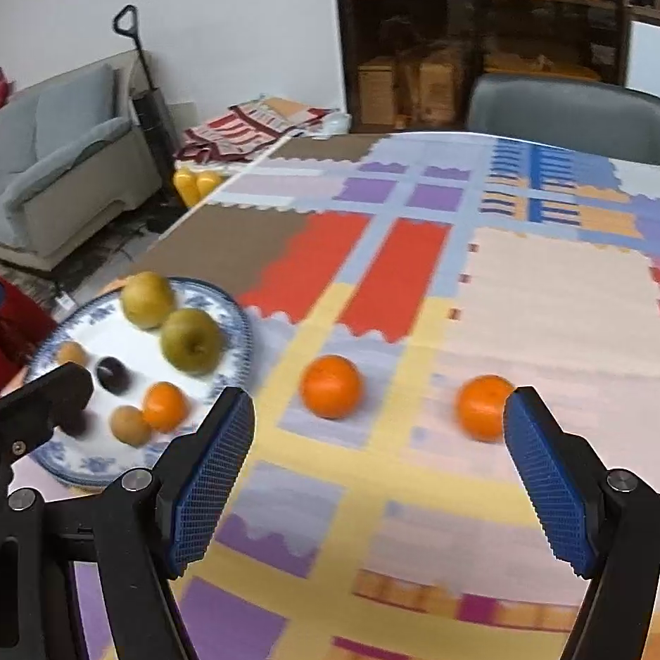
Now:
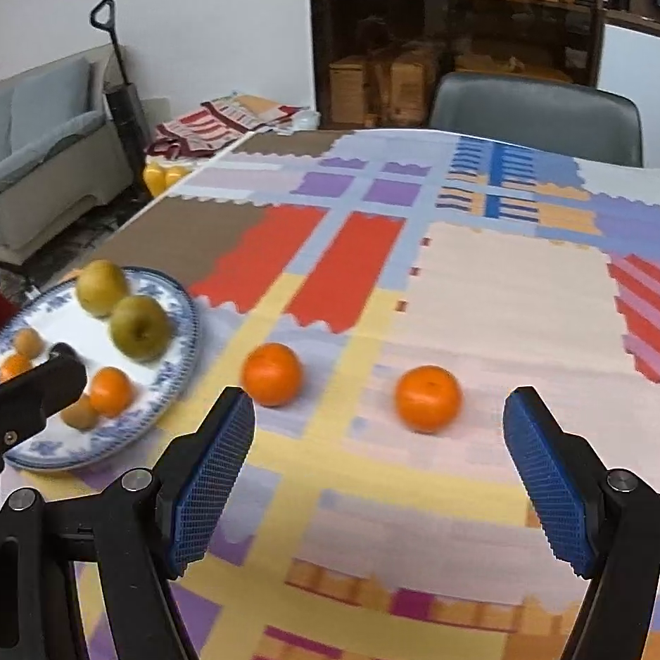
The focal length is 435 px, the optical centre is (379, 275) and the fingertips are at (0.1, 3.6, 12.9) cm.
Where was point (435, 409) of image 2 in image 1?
[496, 418]
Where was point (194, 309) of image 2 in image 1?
[245, 321]
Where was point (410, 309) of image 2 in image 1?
[463, 317]
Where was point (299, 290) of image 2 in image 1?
[350, 300]
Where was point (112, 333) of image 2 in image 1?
[163, 347]
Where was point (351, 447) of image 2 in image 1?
[413, 457]
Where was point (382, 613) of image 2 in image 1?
[448, 619]
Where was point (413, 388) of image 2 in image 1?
[474, 398]
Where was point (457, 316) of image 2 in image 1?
[509, 324]
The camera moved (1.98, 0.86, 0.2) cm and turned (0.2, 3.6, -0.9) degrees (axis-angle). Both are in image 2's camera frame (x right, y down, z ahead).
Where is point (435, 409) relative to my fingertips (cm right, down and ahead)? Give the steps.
Match in image 1: (496, 418)
Lens distortion: too large to triangulate
Depth by eye ≈ 23.7 cm
Right of the camera ≈ 3.2 cm
Down from the camera ≈ 7.6 cm
From the fingertips = (right, down, depth) - fingertips = (3.2, 7.6, 23.7) - (0.1, 3.6, 12.9) = (3.1, 4.0, 10.8) cm
Would the fingertips close on that exact spot? no
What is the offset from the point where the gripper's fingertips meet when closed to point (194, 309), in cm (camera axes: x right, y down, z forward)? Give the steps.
Match in image 1: (245, 321)
Lens distortion: too large to triangulate
Depth by eye ≈ 32.4 cm
Right of the camera ≈ -14.7 cm
Down from the camera ≈ 2.7 cm
From the fingertips = (right, down, depth) - fingertips = (-14.7, 2.7, 32.4) - (0.1, 3.6, 12.9) = (-14.8, -0.9, 19.5) cm
Would the fingertips close on that exact spot? no
